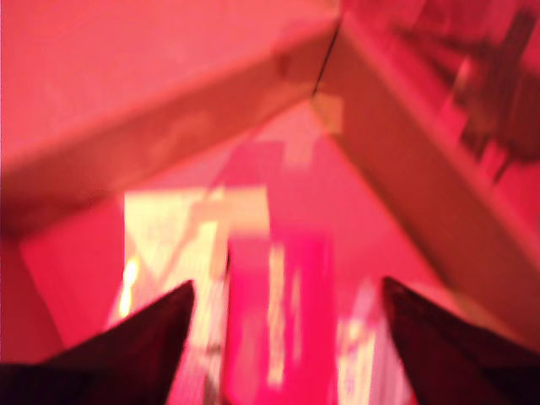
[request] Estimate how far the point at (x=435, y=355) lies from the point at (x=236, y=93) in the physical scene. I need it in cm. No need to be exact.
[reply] about 17cm
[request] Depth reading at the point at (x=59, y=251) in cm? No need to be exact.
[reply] about 21cm
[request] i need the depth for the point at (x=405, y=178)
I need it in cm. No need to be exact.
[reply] about 23cm
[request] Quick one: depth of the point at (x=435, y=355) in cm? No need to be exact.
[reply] about 9cm
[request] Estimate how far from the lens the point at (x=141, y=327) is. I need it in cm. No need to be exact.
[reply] about 9cm
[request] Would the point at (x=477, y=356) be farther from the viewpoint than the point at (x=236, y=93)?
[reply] no
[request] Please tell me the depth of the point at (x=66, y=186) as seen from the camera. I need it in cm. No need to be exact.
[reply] about 19cm
